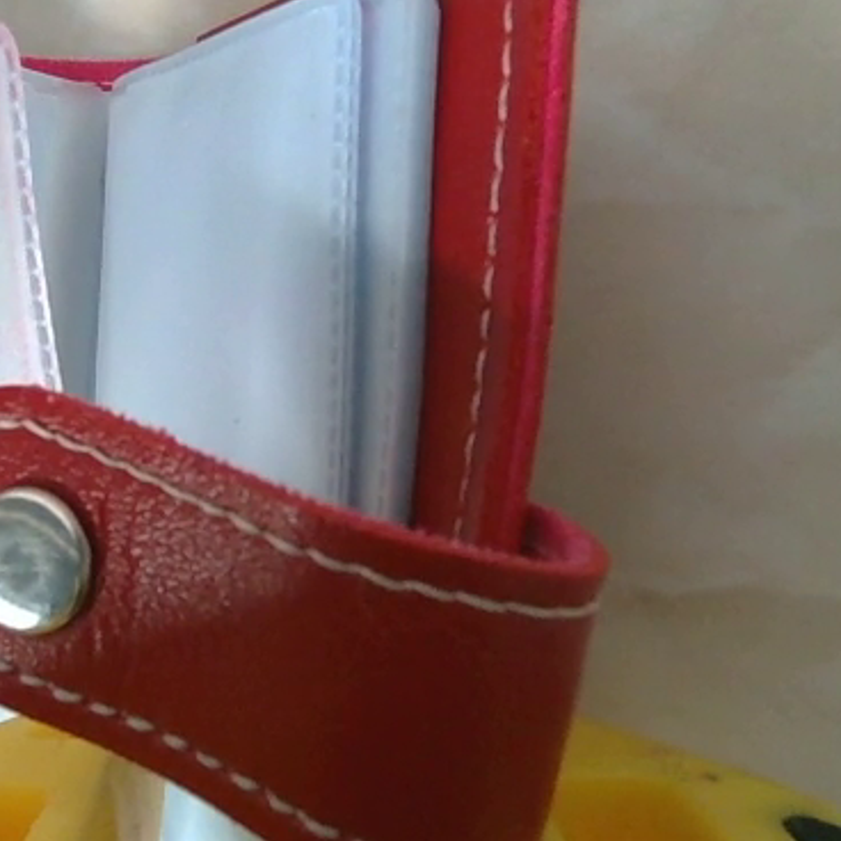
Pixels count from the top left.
In 3D, how far are the fingertips from the red card holder at <357, 682>?
about 1.9 inches
